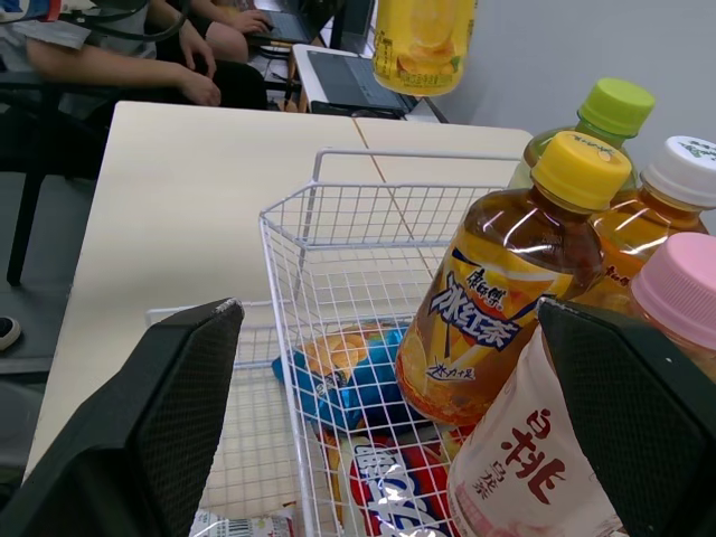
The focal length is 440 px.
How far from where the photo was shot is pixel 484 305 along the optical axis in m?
0.197

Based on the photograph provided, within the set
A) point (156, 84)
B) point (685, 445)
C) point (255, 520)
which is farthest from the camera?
point (156, 84)

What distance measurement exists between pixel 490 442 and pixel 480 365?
0.040m

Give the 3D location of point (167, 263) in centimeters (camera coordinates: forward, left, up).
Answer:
(48.5, 21.1, 1.1)

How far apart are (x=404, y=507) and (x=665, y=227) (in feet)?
0.651

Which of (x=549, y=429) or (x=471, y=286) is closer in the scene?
(x=549, y=429)

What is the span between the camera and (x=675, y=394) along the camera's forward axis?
0.063 metres

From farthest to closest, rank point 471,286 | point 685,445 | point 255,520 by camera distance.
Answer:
point 255,520 > point 471,286 > point 685,445

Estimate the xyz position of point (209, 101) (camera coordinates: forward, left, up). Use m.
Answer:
(1.051, 0.357, 0.417)

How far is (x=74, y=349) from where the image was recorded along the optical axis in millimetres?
391

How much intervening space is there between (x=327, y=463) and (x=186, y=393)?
263 mm

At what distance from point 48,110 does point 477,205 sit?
1117 millimetres

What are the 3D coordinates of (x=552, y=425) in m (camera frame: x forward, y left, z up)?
(0.150, -0.067, -0.053)

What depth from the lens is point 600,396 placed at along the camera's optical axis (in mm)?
79

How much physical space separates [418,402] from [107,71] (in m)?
1.002

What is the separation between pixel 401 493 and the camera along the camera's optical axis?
252 mm

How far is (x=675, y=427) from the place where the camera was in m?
0.062

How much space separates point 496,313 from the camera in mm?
196

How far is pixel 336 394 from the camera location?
1.022 ft

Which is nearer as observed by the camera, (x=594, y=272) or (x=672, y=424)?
(x=672, y=424)

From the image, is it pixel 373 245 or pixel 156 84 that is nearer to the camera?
pixel 373 245

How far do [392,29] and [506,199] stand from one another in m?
0.161

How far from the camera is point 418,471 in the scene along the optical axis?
0.266 meters
